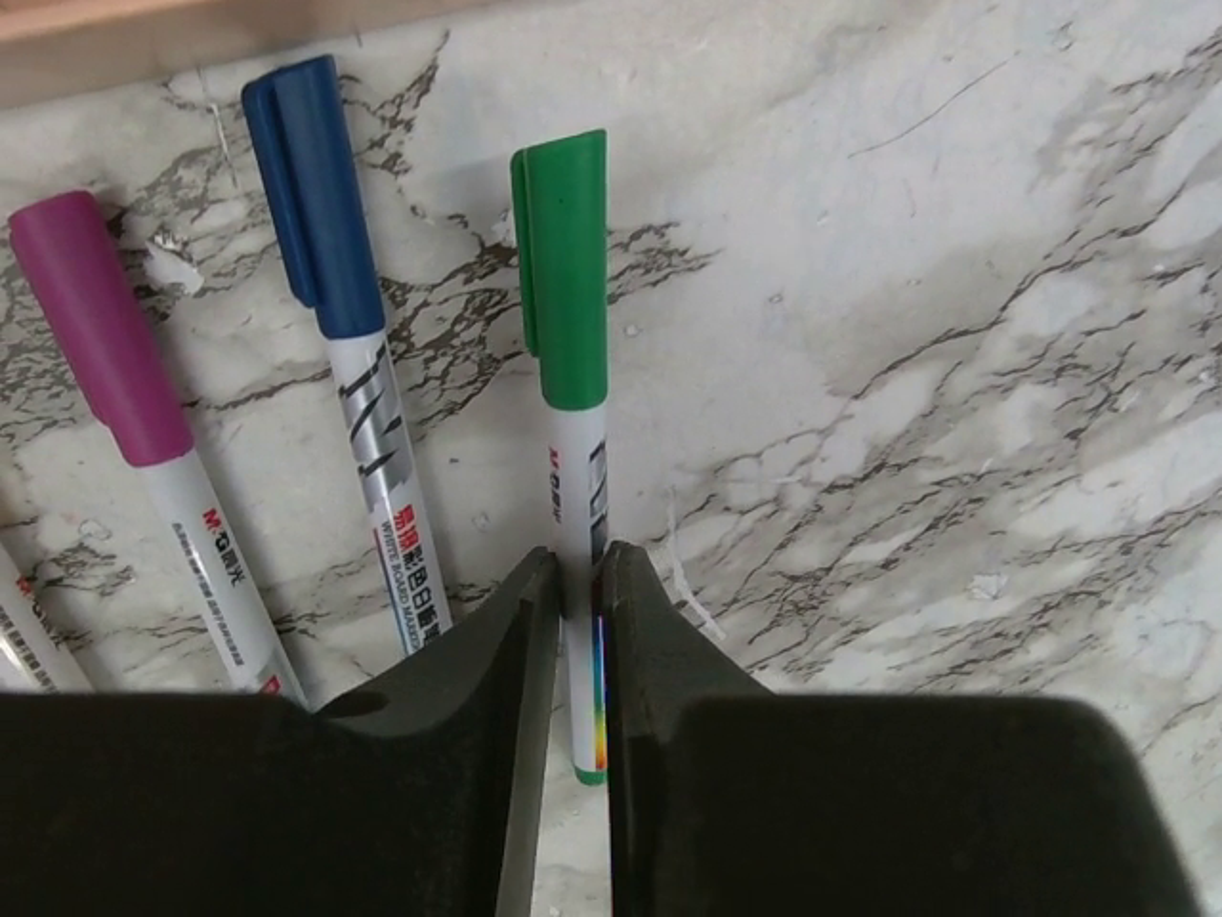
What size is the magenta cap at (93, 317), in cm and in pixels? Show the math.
Real span ≈ 4.1 cm
Opposite edges: (44, 201), (155, 463)
Span in the image = √((155 - 44)² + (463 - 201)²) = 285 px
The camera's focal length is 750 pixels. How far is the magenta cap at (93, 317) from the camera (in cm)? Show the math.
Distance from the camera = focal length × real span / span in the image = 750 × 4.1 / 285 = 10.8 cm
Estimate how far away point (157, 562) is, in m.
0.139
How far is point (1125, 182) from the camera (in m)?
0.156
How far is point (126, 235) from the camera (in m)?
0.118
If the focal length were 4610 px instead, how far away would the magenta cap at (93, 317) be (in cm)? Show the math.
Distance from the camera = focal length × real span / span in the image = 4610 × 4.1 / 285 = 66.3 cm
